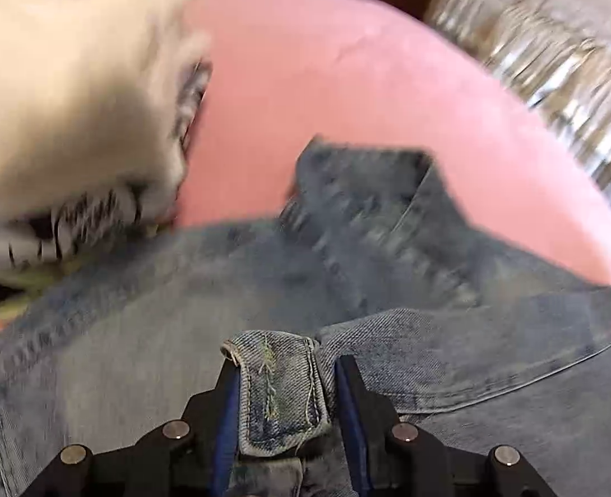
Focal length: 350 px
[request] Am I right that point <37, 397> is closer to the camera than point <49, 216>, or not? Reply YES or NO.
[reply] YES
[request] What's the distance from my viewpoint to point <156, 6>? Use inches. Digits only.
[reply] 5.3
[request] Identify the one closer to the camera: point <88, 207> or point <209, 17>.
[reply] point <88, 207>
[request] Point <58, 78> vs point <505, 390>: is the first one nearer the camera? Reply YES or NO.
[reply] YES
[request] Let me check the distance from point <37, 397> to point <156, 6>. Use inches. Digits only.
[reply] 8.1
